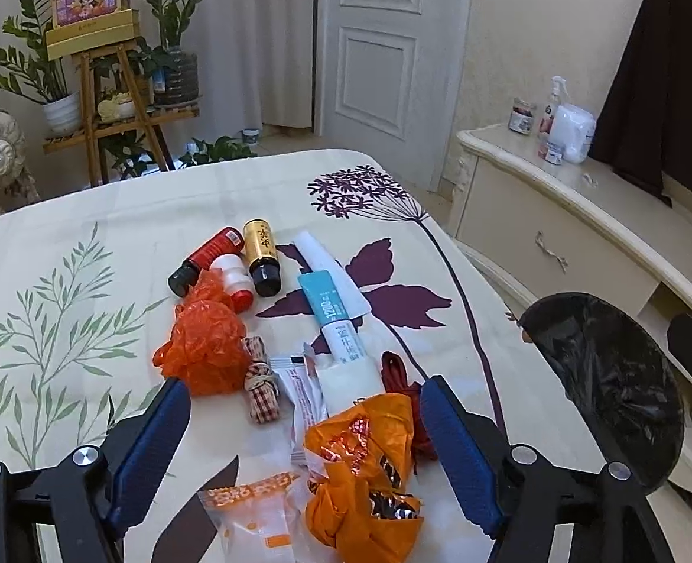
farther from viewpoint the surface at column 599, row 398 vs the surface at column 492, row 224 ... the surface at column 492, row 224
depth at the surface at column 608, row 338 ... 39.8 cm
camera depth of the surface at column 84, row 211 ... 32.9 cm
